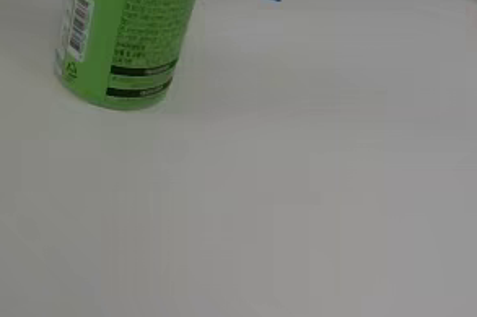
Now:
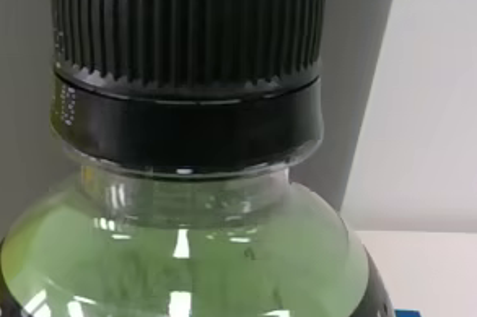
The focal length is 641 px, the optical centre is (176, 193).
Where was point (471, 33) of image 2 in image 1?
out of view
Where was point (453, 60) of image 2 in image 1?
out of view
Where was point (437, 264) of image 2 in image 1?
out of view
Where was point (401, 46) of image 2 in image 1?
out of view
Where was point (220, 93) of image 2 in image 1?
out of view
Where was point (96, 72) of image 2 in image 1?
out of view
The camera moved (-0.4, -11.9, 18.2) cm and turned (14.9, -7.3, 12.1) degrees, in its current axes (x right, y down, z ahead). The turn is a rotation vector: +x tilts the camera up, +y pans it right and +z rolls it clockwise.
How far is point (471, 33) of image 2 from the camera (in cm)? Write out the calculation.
Same point in image 1: out of view, so can't triangulate
Estimated depth ≈ 35.5 cm
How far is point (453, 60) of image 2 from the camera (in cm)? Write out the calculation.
Same point in image 1: out of view, so can't triangulate
Estimated depth ≈ 36.3 cm
